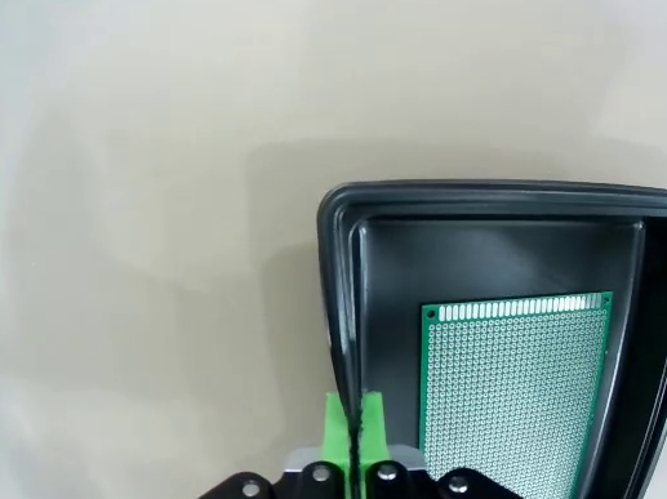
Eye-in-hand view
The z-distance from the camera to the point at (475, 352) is 15.1 centimeters.
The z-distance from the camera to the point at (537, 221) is 14.2 centimeters.
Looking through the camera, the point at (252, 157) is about 14.8 centimeters away.
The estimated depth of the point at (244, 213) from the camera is 15.2 centimeters.
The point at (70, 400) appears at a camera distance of 16.2 centimeters.
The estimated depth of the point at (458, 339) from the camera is 15.0 centimeters.
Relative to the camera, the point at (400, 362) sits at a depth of 15.1 centimeters.
